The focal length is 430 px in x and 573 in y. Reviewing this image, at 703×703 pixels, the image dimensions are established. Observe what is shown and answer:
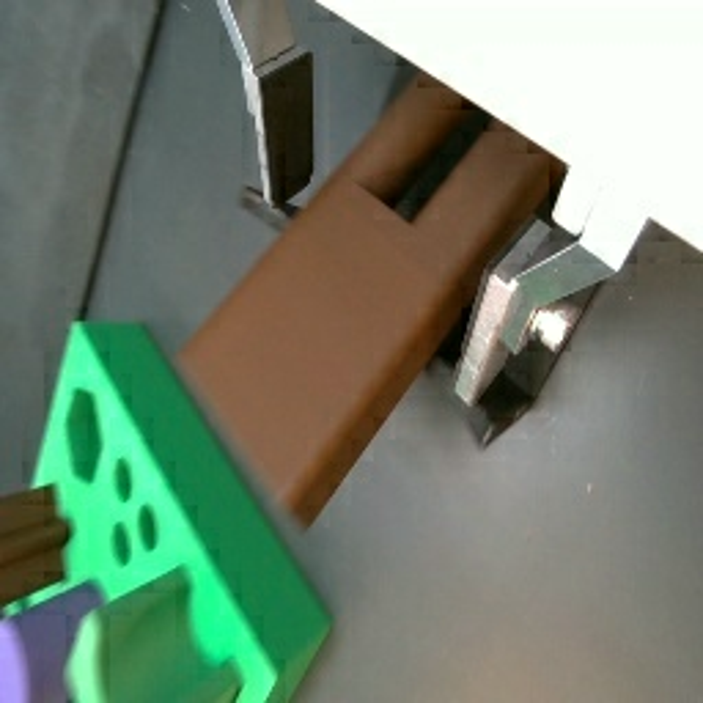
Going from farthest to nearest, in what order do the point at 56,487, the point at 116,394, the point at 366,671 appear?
the point at 56,487 > the point at 116,394 > the point at 366,671

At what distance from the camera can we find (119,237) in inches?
14.00

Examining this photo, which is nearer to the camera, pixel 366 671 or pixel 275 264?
pixel 275 264

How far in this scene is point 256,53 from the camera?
0.144 meters

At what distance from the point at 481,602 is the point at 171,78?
330 millimetres

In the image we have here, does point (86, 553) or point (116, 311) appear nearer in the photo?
point (86, 553)

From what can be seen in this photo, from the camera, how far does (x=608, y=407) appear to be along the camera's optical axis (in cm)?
17.1

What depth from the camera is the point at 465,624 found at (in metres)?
0.204

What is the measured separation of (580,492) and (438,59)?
0.499ft

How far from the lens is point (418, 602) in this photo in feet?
0.710

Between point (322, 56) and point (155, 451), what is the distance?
0.200 m

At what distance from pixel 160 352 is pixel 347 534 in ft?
0.601

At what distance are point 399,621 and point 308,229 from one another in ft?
0.528

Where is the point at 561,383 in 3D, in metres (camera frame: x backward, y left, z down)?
(-0.180, -0.092, 0.009)

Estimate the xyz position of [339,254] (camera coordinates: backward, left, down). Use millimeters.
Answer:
(-142, 1, -25)

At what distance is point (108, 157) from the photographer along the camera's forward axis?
33.9 centimetres

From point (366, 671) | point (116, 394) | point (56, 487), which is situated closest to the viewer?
point (366, 671)

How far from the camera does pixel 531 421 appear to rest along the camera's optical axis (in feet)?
0.613

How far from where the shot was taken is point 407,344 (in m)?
0.128

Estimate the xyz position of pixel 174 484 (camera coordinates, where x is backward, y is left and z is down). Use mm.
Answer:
(-251, 99, 57)

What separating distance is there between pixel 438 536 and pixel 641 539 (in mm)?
84

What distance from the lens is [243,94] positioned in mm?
277
